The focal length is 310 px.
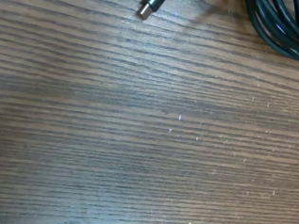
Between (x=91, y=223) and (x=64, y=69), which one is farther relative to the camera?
(x=91, y=223)

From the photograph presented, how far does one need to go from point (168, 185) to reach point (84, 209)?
59 millimetres

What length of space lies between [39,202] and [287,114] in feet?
0.598

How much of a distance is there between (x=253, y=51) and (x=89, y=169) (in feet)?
0.441

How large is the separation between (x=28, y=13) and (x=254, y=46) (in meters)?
0.141

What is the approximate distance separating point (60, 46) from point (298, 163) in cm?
18.8

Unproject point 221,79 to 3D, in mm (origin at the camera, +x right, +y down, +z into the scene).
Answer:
(48, -21, 206)

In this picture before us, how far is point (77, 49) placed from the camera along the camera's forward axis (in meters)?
0.185

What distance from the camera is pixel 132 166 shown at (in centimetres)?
20.4

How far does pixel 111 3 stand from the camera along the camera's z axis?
184 mm

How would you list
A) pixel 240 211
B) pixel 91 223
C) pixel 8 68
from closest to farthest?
1. pixel 8 68
2. pixel 91 223
3. pixel 240 211

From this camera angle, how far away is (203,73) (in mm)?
203

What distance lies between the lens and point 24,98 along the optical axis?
0.183 meters

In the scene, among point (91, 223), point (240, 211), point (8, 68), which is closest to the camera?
point (8, 68)

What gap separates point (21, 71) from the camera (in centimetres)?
18.1

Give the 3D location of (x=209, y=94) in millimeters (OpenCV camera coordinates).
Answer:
(40, -11, 206)

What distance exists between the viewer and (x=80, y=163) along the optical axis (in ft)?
0.646

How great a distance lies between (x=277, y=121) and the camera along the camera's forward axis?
0.220 metres

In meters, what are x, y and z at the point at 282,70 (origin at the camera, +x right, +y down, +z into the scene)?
(0.092, -0.029, 0.213)

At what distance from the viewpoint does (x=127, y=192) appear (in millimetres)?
207

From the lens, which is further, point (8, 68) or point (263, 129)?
point (263, 129)

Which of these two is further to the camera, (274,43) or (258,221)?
(258,221)

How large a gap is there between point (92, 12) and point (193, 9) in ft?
0.203
